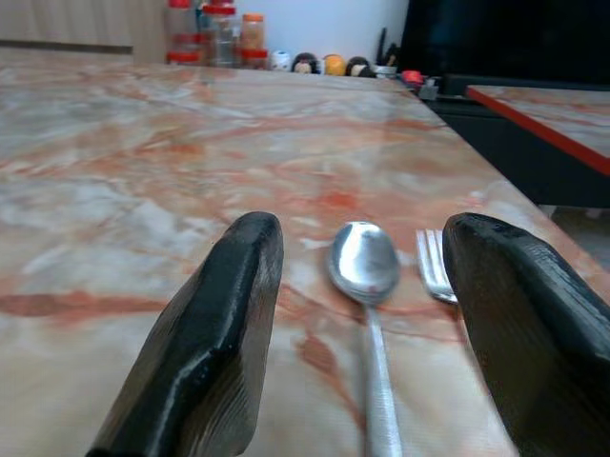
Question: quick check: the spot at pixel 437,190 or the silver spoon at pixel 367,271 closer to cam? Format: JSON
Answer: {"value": "silver spoon at pixel 367,271"}

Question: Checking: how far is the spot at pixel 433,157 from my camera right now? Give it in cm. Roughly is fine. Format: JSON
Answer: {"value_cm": 41}

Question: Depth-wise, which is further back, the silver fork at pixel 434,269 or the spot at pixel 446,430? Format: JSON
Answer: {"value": "silver fork at pixel 434,269"}

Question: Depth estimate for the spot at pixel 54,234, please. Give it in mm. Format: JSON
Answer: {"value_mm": 242}

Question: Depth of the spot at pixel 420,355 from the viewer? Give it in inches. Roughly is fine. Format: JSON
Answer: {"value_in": 7}

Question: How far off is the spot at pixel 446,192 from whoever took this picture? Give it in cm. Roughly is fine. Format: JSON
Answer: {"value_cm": 33}

